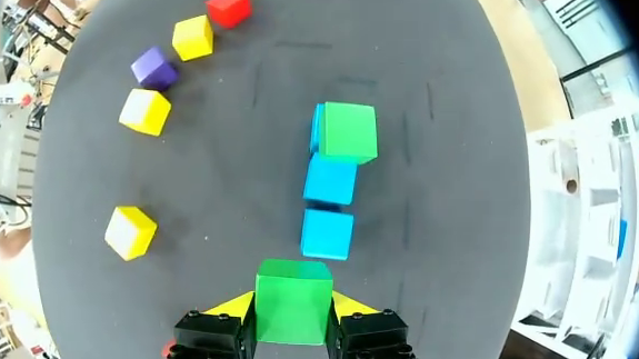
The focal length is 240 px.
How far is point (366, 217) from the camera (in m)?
0.181
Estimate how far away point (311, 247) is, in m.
0.149
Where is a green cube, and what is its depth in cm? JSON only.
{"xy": [293, 289], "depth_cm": 8.5}
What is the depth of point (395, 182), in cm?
18.2
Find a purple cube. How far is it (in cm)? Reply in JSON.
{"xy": [152, 69], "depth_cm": 14.2}
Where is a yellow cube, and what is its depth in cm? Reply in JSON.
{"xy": [130, 232], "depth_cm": 14.2}
